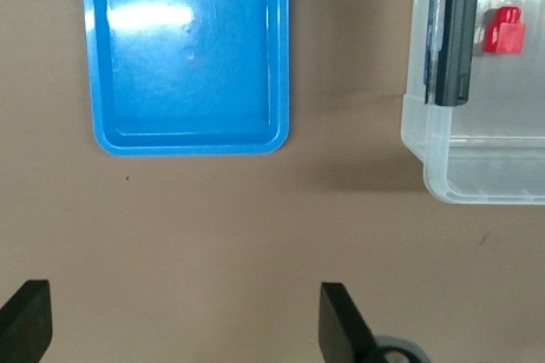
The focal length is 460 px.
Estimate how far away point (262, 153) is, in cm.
64.6
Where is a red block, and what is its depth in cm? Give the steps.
Location: (504, 31)
Edges: (504, 6), (504, 53)
Size in pixels = 53 − 6 = 47 px
Physical size ≈ 5.8 cm
Distance from the camera = focal length × physical size ÷ size in pixels = 460 × 5.8 ÷ 47 = 56.8 cm
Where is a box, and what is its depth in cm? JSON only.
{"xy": [446, 178], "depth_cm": 46.7}
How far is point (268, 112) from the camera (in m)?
0.63
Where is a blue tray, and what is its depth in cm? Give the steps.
Location: (186, 39)
Edges: (85, 24), (289, 21)
Size in pixels = √((289 − 85)² + (24 − 21)²) = 204 px
Physical size ≈ 26.5 cm
Distance from the camera = focal length × physical size ÷ size in pixels = 460 × 26.5 ÷ 204 = 59.8 cm
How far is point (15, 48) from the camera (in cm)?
63.7
